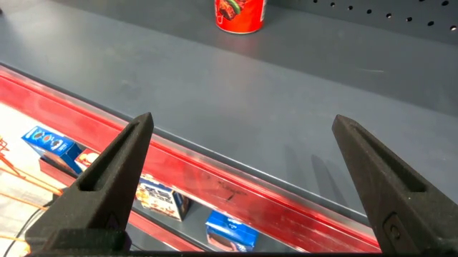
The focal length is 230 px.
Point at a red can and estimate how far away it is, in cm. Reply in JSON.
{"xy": [239, 13], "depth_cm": 28.2}
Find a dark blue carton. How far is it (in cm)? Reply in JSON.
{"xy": [231, 235], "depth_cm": 40.4}
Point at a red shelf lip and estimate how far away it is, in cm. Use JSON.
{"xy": [315, 230], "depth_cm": 16.0}
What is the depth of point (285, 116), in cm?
20.8
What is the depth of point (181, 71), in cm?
24.3
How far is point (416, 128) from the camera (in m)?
0.20
